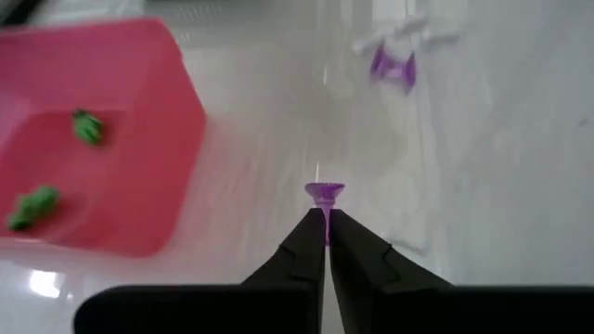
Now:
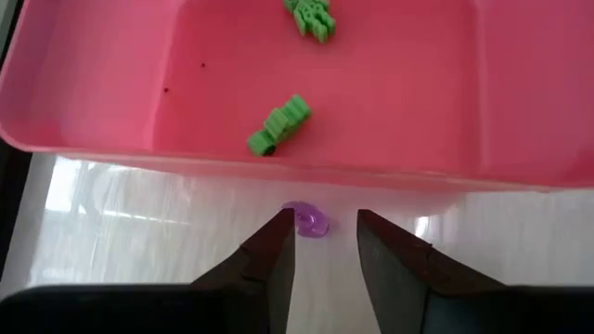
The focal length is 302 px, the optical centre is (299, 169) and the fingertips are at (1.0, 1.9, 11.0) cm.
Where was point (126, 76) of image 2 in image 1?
out of view
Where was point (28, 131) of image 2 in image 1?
out of view
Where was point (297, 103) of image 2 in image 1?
[42, 191]
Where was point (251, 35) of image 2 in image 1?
[55, 142]
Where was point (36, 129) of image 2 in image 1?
out of view
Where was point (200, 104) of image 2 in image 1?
out of view
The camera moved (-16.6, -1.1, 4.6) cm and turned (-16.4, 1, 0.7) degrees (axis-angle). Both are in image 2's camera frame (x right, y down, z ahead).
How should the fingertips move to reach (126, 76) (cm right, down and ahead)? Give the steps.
Same point in image 1: out of view, so can't triangulate
Depth ~ 14.1 cm
Right of the camera = (x - centre x) * depth / focal length = (126 - 299) * 14.1 / 302 = -8.1 cm
Down from the camera = (y - centre y) * depth / focal length = (76 - 169) * 14.1 / 302 = -4.3 cm
Offset = (right, down, depth) - fingertips = (-8.1, -4.3, 14.1) - (1.0, 1.9, 11.0) = (-9.1, -6.2, 3.1) cm
Would the fingertips close on that exact spot? no
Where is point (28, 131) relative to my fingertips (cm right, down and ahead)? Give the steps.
Same point in image 1: out of view, so can't triangulate
Depth ~ 9.5 cm
Right of the camera ~ -8.7 cm
Down from the camera ~ -1.2 cm
Offset = (right, down, depth) - fingertips = (-8.7, -1.2, 9.5) - (1.0, 1.9, 11.0) = (-9.7, -3.1, -1.5) cm
Would the fingertips close on that exact spot? no
